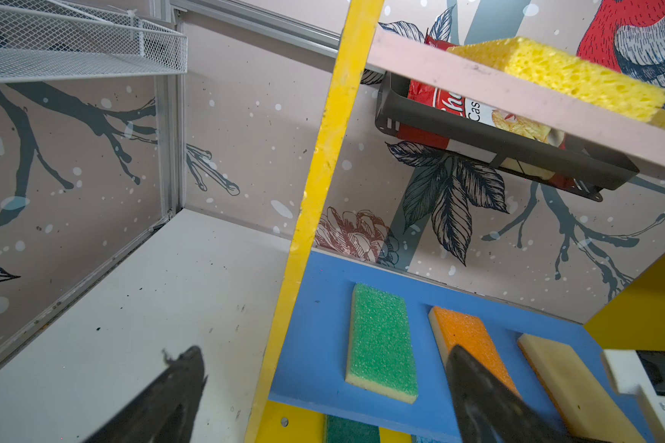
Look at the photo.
by how far is the yellow sponge at pixel [526, 59] above or below the gripper axis in the wrist cam image
3.7 in up
State the distance between the gripper fingertips and the orange sponge at pixel [458, 328].
11.9 in
Say whether the green sponge at pixel [379, 364] is less than 20 in from the pincer tips.
yes
Need the left-right offset of the yellow sponge at pixel [526, 59] wrt the fingertips.
3.8 in to the right
How much more forward travel do the fingers need to be level with the yellow sponge at pixel [526, 59]?
2.9 in
